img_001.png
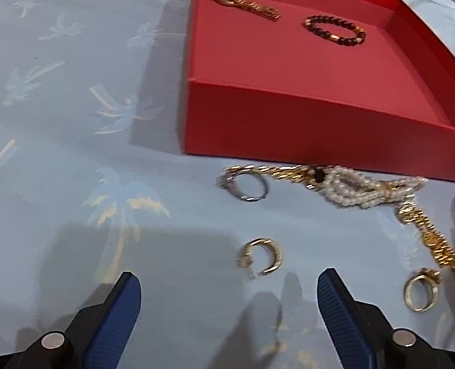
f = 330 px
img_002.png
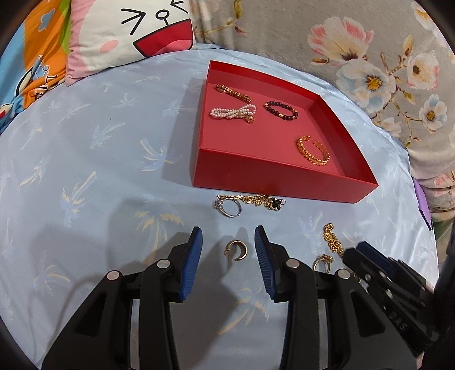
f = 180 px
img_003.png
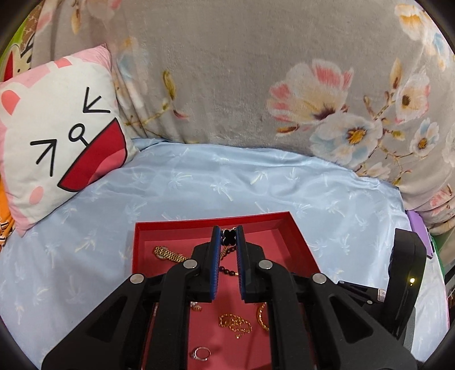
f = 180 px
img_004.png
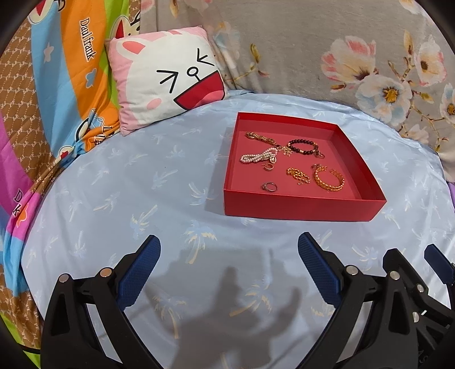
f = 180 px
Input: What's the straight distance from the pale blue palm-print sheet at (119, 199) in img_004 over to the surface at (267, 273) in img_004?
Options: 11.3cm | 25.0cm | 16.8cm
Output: 25.0cm
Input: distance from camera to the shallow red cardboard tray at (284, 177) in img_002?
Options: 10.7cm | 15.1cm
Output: 15.1cm
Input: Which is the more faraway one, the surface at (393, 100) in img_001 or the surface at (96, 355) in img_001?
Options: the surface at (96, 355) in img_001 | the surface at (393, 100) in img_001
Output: the surface at (393, 100) in img_001
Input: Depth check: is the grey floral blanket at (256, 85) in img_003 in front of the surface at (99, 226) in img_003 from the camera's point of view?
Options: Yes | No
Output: No
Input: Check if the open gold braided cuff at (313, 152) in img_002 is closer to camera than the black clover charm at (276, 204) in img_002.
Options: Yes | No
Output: No
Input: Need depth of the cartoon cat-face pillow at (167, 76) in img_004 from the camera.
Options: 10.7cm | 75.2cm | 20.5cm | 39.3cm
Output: 39.3cm
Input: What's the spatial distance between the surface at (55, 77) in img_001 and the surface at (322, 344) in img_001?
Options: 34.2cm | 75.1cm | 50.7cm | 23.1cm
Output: 23.1cm
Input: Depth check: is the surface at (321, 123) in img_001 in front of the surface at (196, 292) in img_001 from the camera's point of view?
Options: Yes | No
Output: No
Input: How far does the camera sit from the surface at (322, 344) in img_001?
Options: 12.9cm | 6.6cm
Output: 12.9cm
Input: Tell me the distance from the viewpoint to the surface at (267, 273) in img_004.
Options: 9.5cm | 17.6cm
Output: 17.6cm
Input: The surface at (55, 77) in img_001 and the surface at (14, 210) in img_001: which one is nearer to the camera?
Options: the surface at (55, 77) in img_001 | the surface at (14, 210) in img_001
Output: the surface at (14, 210) in img_001
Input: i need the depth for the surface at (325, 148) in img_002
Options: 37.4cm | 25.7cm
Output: 25.7cm
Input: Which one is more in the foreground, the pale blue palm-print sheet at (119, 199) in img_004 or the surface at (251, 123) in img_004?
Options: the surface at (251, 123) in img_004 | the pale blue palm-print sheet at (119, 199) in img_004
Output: the pale blue palm-print sheet at (119, 199) in img_004
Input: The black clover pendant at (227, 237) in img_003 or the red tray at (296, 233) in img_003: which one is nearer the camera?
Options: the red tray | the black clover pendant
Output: the black clover pendant
